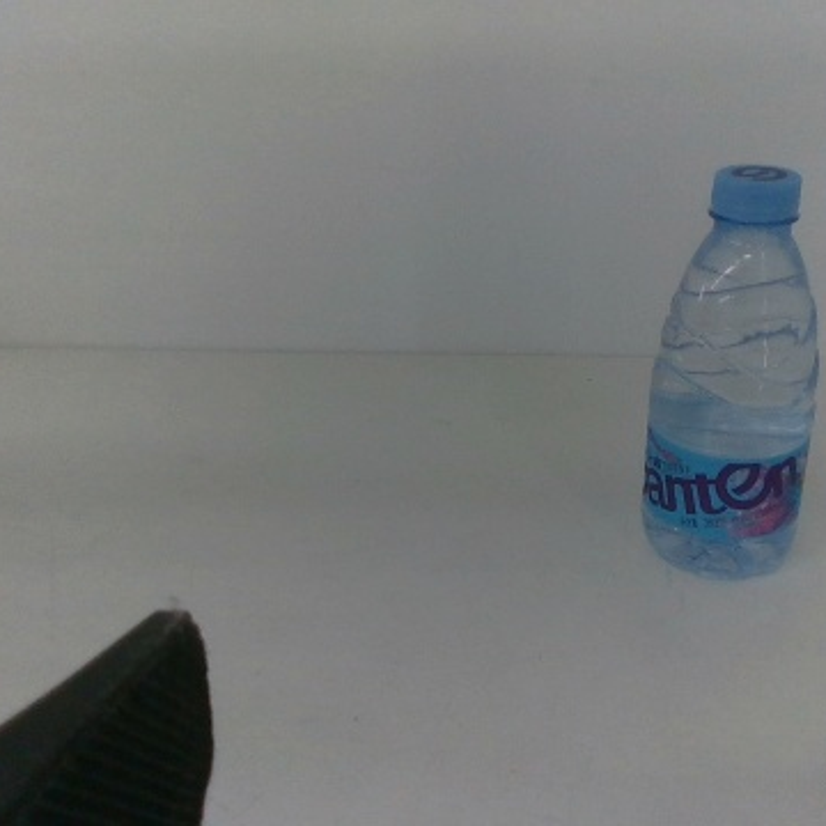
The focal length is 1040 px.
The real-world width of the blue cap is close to 0.031 meters.
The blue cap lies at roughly 0.378 meters from the camera.
